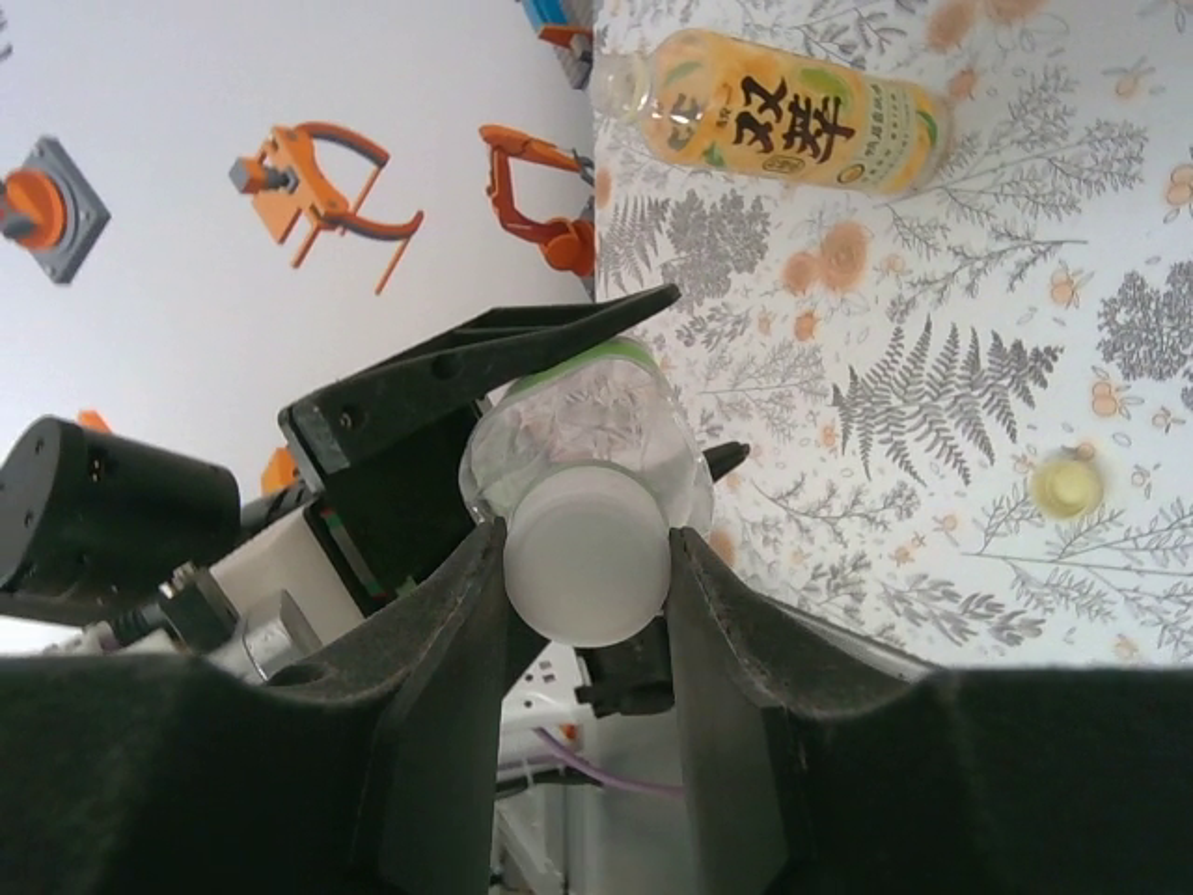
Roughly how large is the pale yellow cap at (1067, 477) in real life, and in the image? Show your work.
Real size: about 3.3 cm
Opposite edges: (1067, 454), (1067, 519)
Size in the image = 519 - 454 = 65 px
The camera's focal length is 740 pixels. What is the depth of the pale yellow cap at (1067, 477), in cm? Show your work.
Distance = focal length * real size / size in the image = 740 * 3.3 / 65 = 37.6 cm
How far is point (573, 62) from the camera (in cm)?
85.5
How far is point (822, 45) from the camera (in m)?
0.496
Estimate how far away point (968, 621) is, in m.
0.421
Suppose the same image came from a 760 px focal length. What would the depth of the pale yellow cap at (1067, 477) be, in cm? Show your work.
Distance = focal length * real size / size in the image = 760 * 3.3 / 65 = 38.6 cm
